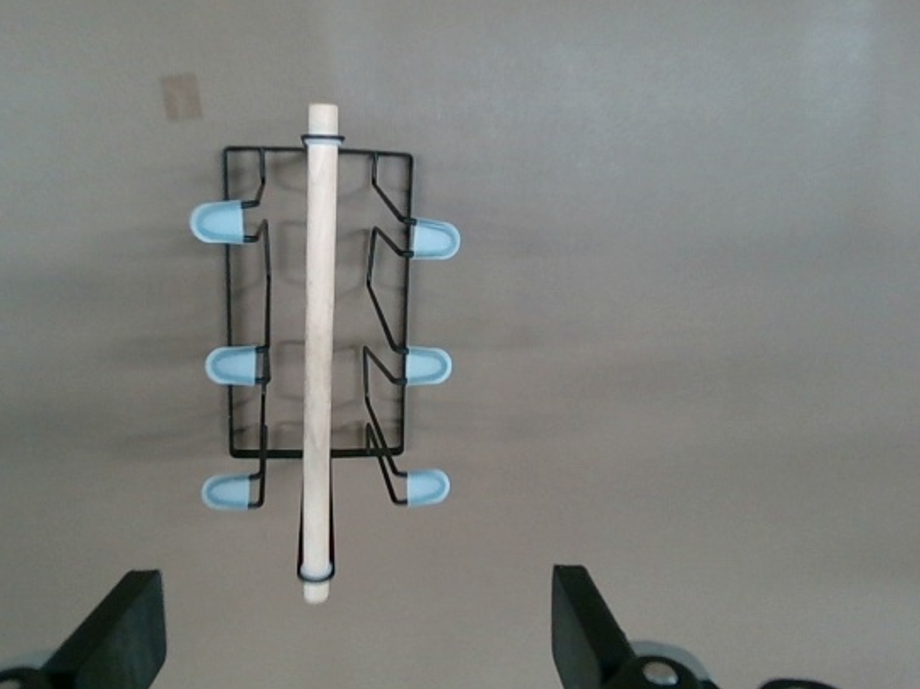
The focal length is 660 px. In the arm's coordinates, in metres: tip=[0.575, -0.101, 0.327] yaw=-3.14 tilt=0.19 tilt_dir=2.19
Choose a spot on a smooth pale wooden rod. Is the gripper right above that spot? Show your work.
Smooth pale wooden rod: pixel (314, 352)
Spot straight below the gripper: (337, 308)
Offset right in the image: about -0.013 m
Offset up in the image: about 0.016 m (measured in the arm's xy plane; from this camera angle, the point appears below the landing spot)
Image right, in the arm's axes = (cos(yaw), sin(yaw)) = (cos(-3.14), sin(-3.14)) = (-1.000, -0.002)
Image up, in the arm's axes = (-sin(yaw), cos(yaw)) = (0.002, -1.000)
Move = offset right * image right + offset up * image up = -0.013 * (-1.000, -0.002) + 0.016 * (0.002, -1.000) = (0.013, -0.016) m
Target = tip + move = (0.575, -0.101) + (0.013, -0.016) = (0.588, -0.117) m
Length of the move = sqrt(0.013^2 + (-0.016)^2) = 0.021 m
Lined up (within 0.02 m)? 0.021 >= 0.02, so no
